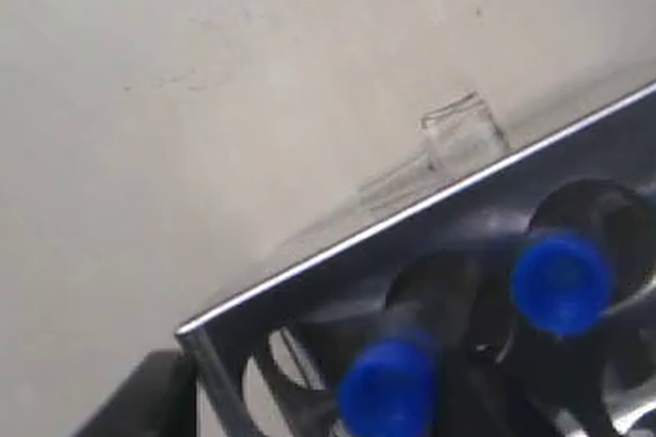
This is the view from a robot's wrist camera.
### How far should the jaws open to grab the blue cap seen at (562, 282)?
1.2 centimeters.

